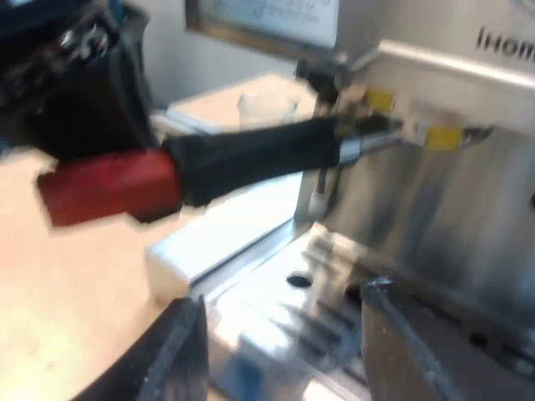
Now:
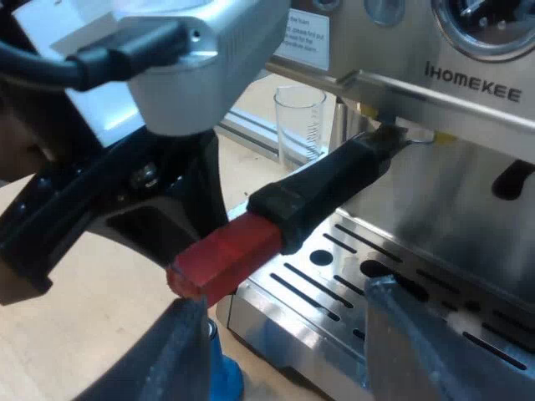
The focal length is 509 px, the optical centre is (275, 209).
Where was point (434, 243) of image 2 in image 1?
[427, 264]
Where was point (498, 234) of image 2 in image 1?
[506, 255]
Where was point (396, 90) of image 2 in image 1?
[432, 68]
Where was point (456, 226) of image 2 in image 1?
[455, 245]
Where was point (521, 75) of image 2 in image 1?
out of view
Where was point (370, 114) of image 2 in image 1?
[384, 104]
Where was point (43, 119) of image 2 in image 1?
out of view
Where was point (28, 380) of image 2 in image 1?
out of view
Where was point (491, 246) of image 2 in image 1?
[496, 268]
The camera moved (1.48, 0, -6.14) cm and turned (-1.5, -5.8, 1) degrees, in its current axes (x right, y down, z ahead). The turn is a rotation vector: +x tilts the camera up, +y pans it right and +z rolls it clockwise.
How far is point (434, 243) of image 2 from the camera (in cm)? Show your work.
Match in image 1: (427, 264)
Lens distortion: small
With the camera's turn undone = (427, 264) rotated by (1.5, 5.8, -1) degrees = (485, 249)
Shift in x = 485 − 434 = 51 px
Pixels from centre = 485 − 275 = 210 px
Depth = (focal length × move right − pixels from centre × move ahead) / shift = (509 × 1.48 − 210 × (-6.14)) / 51 = (753.32 − (-1289.4)) / 51 = 2042.72 / 51 = 40.1 cm
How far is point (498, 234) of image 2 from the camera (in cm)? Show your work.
Match in image 1: (506, 255)
Lens distortion: small
With the camera's turn undone = (506, 255) rotated by (1.5, 5.8, -1) degrees = (572, 239)
Shift in x = 572 − 498 = 74 px
Pixels from centre = 572 − 275 = 297 px
Depth = (focal length × move right − pixels from centre × move ahead) / shift = (509 × 1.48 − 297 × (-6.14)) / 74 = (753.32 − (-1823.58)) / 74 = 2576.9 / 74 = 34.8 cm
